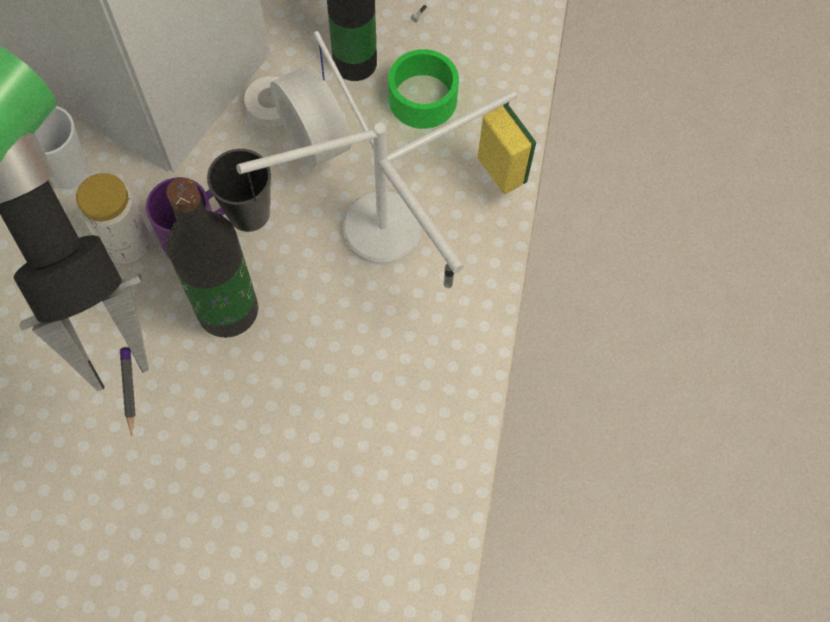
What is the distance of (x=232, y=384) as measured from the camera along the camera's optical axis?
130.8cm

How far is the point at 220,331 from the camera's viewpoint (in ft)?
4.302

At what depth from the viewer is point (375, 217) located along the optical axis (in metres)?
1.379

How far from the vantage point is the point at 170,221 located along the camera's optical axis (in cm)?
138.3

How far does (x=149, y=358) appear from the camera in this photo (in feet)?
4.327

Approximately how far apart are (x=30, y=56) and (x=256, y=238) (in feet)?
1.154

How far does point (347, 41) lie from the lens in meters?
1.390

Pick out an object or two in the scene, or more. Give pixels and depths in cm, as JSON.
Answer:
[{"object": "cup", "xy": [66, 155], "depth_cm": 132.7}]

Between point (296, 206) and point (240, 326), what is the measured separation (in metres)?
0.183

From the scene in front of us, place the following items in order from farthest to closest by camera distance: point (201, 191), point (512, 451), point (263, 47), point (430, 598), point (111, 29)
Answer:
point (512, 451)
point (263, 47)
point (201, 191)
point (430, 598)
point (111, 29)

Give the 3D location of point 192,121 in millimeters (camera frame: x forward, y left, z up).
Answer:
(1388, 282, 240)

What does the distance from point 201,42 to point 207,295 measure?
318 millimetres

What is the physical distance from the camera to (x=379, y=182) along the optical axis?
1262mm

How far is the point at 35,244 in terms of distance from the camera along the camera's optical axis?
95.1 centimetres

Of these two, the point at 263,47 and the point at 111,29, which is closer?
the point at 111,29

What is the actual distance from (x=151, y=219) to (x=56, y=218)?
1.091 feet

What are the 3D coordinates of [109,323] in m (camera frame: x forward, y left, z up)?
(1.336, 0.372, -0.015)

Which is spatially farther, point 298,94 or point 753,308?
point 753,308
